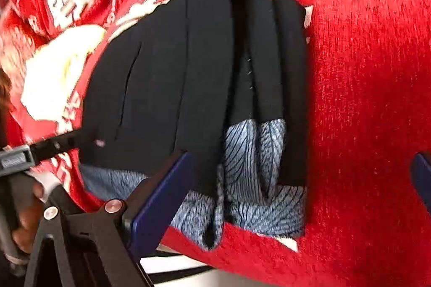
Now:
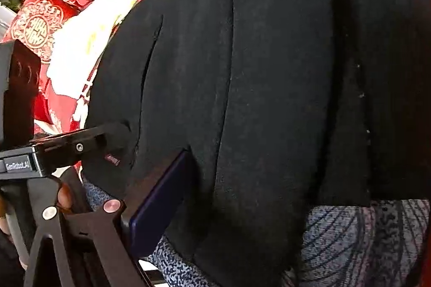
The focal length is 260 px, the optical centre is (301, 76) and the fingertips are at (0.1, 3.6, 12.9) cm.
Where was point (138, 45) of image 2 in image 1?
[121, 67]
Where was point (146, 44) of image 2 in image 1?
[126, 68]
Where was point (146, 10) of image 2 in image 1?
[125, 42]
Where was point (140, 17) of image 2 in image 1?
[121, 47]
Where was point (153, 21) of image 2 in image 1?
[131, 49]
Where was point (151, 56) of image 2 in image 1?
[129, 78]
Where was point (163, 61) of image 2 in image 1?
[139, 82]
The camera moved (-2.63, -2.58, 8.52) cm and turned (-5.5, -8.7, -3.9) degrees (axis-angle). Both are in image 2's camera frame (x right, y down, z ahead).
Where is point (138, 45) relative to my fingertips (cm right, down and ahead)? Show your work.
Same point in image 1: (121, 67)
Lens distortion: too large to triangulate
Estimated depth ≈ 15.5 cm
Right of the camera ≈ -11.4 cm
Down from the camera ≈ -2.2 cm
Offset = (right, down, depth) - fingertips = (-11.4, -2.2, 15.5) - (0.1, 3.6, 12.9) = (-11.5, -5.8, 2.6) cm
Would the fingertips close on that exact spot? no
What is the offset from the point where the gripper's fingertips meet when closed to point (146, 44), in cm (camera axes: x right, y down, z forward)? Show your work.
Same point in image 1: (126, 68)
Lens distortion: too large to triangulate
Estimated depth ≈ 14.6 cm
Right of the camera ≈ -10.0 cm
Down from the camera ≈ -2.1 cm
Offset = (right, down, depth) - fingertips = (-10.0, -2.1, 14.6) - (0.1, 3.6, 12.9) = (-10.1, -5.7, 1.7) cm
Would the fingertips close on that exact spot? no
